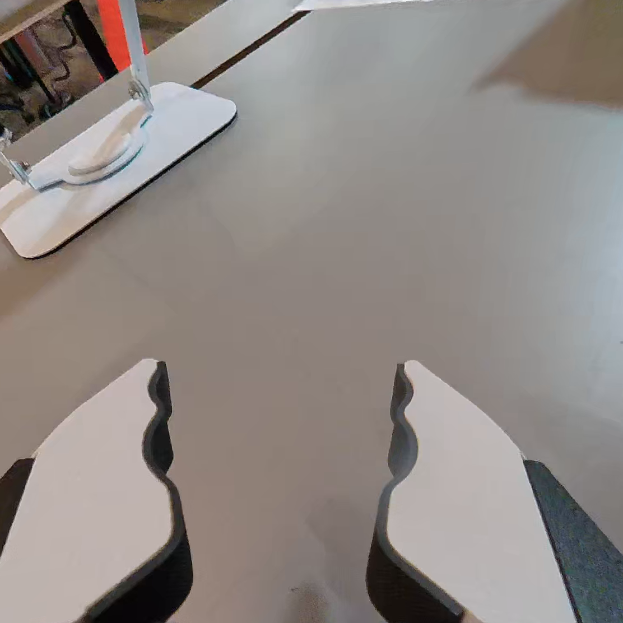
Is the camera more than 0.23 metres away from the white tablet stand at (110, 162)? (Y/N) Y.
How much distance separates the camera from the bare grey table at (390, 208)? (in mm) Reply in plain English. The range from the camera to the bare grey table at (390, 208) is 287 millimetres.
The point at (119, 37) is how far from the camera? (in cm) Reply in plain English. The point at (119, 37) sits 271.2 centimetres from the camera.
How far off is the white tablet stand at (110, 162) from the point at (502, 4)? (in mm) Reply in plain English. Taking depth into account, the point at (502, 4) and the white tablet stand at (110, 162) are 343 millimetres apart.
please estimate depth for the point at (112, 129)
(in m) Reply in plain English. The camera is separated from the point at (112, 129) by 0.471 metres.
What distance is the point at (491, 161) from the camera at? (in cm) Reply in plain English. From the viewpoint of this photo, the point at (491, 161) is 29.0 centimetres away.
